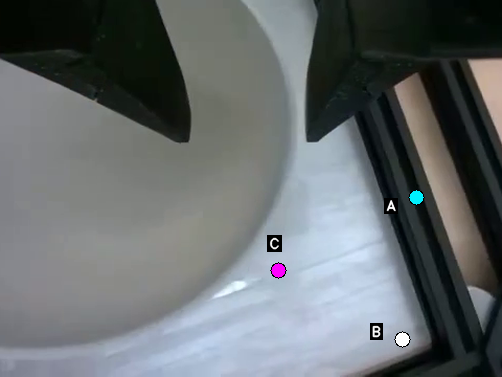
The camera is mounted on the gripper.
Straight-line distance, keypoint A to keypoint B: 8.2 cm.
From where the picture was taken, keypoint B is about 18.7 cm away.
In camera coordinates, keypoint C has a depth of 18.8 cm.
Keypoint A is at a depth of 18.6 cm.
